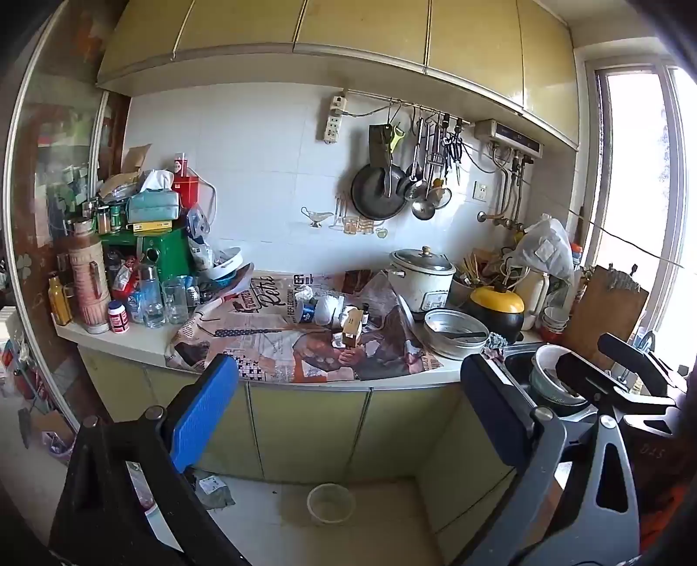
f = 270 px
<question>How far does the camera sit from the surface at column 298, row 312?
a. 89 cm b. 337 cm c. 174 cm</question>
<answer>a.</answer>
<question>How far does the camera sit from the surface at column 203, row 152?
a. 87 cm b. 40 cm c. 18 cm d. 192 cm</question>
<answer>a.</answer>
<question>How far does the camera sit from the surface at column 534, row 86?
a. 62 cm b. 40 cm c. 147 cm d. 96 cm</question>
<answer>a.</answer>
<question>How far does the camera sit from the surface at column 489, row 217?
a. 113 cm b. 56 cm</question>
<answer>a.</answer>
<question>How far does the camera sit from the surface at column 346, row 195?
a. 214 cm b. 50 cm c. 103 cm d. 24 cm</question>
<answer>c.</answer>
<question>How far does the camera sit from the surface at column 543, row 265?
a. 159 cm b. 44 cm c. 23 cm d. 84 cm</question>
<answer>d.</answer>
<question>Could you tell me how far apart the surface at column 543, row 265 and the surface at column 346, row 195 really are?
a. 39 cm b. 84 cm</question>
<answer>b.</answer>
